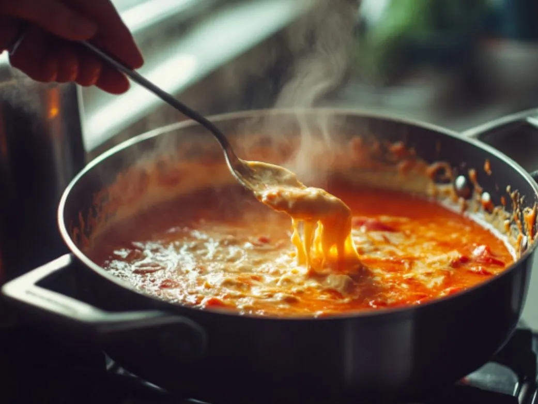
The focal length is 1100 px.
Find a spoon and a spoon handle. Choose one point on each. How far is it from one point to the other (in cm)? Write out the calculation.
Spoon: at (235, 164), depth ≈ 66.8 cm
Spoon handle: at (160, 93), depth ≈ 62.0 cm
Difference in the image plane ≈ 5.4 cm
Depth difference = 66.8 − 62.0 = 4.8 cm
Total distance = √(difference in the image plane² + depth difference²) = √(5.4² + 4.8²) = 7.2 cm
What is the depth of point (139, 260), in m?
0.688
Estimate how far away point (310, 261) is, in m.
0.655
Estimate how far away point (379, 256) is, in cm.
68.6
